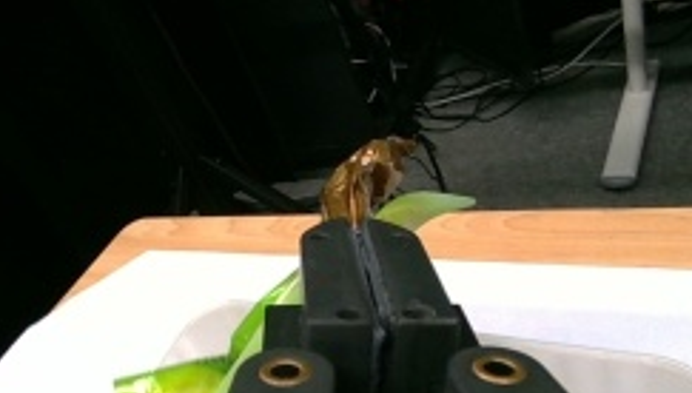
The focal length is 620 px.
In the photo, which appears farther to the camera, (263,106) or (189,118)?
(263,106)

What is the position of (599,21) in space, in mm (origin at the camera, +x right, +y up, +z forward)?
(756, 524, 1939)

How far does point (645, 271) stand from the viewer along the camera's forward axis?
1.169ft

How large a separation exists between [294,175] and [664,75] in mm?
1029

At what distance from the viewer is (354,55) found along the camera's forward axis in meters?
1.699

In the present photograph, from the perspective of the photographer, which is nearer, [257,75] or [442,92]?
[257,75]

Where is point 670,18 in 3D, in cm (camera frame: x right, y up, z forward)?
(95.9, 52.6, 192.8)

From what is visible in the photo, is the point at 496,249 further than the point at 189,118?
No

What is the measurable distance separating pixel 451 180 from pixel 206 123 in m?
0.646

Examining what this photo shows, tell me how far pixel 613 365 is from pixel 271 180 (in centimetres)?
158.2

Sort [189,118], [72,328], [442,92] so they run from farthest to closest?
[442,92] → [189,118] → [72,328]

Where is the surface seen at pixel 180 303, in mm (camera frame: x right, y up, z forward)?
(-133, -86, 485)

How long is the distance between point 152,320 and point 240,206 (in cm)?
118.3

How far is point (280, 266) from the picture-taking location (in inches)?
18.65

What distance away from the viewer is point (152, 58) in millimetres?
1388

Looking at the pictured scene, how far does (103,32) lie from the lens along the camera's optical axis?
129.4 cm

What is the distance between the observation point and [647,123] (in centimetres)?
154.6

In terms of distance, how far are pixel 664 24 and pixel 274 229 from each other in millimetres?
1773

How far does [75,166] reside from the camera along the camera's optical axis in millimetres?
1355

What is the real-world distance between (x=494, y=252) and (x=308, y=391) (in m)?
0.383

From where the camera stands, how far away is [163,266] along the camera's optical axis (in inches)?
21.13

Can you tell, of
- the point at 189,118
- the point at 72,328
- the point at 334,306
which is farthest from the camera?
the point at 189,118

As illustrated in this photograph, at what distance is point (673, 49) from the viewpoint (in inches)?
70.34
